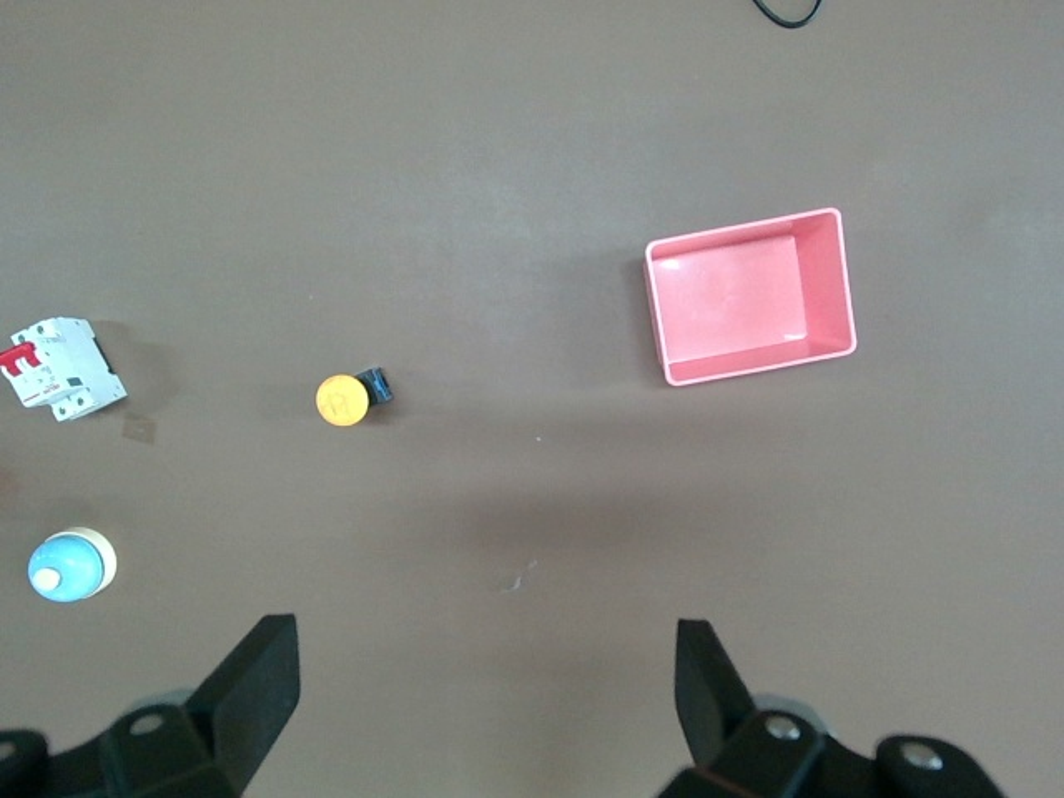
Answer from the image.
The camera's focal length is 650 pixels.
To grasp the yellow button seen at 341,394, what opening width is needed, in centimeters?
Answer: 4.0 cm
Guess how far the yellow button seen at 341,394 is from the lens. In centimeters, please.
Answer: 48.1 cm
